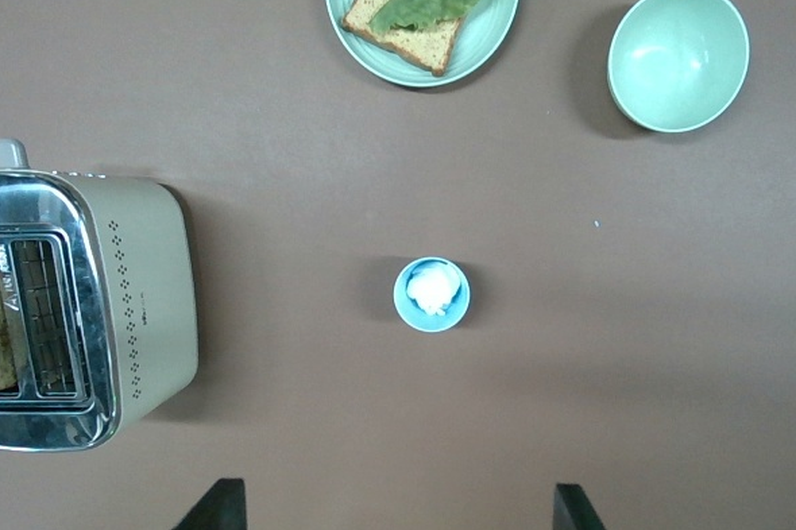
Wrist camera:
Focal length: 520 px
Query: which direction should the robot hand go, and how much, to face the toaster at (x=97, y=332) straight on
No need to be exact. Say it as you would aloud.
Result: Left twenty-eight centimetres and up two centimetres
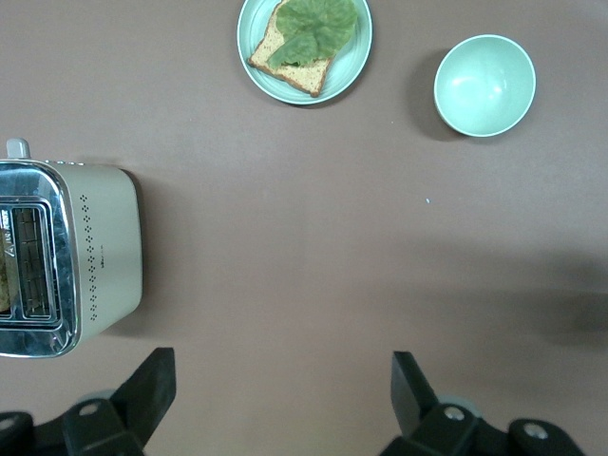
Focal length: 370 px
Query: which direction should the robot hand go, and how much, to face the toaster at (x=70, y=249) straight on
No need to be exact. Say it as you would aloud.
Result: Left twenty-eight centimetres and up two centimetres
